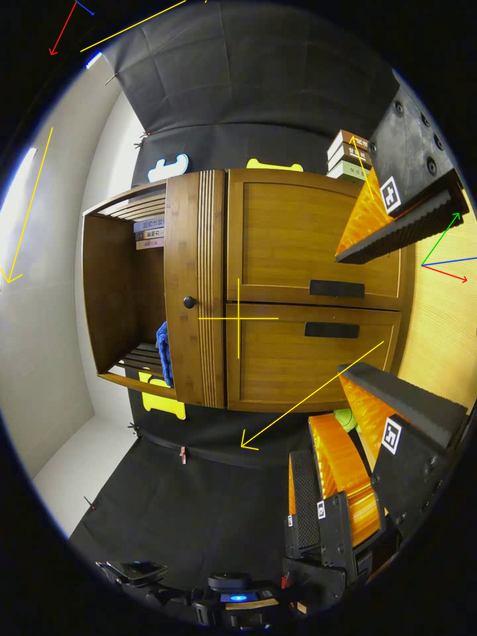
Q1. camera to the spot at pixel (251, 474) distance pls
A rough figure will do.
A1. about 87 cm

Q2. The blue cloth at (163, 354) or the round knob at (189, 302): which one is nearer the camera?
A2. the round knob

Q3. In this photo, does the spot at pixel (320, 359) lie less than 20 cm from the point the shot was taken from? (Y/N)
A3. N

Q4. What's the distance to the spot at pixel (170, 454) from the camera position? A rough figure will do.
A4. about 102 cm

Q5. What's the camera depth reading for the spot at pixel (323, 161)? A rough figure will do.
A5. about 80 cm

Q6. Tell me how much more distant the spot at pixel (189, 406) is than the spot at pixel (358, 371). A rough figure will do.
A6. about 90 cm

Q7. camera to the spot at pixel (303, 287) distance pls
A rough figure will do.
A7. about 41 cm

